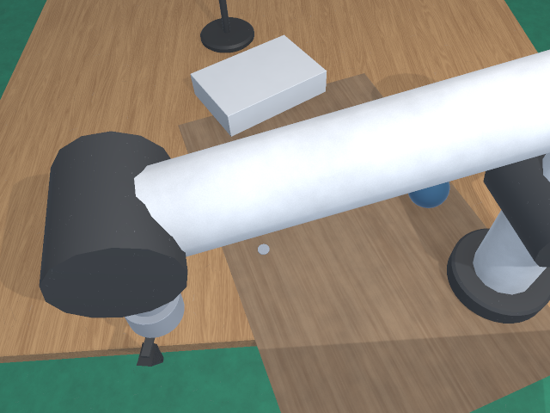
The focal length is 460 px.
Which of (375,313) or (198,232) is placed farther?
(375,313)

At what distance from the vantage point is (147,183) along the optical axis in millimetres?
359

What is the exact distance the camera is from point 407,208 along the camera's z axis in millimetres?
765

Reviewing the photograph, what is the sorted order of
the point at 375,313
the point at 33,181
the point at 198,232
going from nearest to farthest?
the point at 198,232 < the point at 375,313 < the point at 33,181

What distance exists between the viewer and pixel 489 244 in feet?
1.977

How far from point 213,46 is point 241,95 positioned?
23.5 cm

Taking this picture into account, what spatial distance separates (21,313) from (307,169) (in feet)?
1.820

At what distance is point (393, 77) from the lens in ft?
3.183

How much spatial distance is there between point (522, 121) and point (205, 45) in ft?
2.751

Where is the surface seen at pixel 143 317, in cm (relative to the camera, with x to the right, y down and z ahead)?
(-13.8, 11.6, 48.3)

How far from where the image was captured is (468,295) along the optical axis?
63.4 centimetres

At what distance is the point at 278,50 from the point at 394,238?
47.6cm

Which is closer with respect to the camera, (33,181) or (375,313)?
(375,313)

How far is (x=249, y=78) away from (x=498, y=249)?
21.91 inches

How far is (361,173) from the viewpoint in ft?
1.150

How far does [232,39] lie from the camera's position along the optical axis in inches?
41.14

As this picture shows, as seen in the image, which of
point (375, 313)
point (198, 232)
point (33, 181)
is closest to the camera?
point (198, 232)

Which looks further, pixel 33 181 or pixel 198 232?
pixel 33 181

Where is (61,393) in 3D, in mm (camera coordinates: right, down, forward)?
(-612, 536, 1323)

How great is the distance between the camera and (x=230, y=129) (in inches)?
34.20

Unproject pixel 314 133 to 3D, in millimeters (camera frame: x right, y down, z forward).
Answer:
(31, -57, 357)

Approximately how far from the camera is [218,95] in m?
0.877

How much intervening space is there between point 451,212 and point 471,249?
101 mm
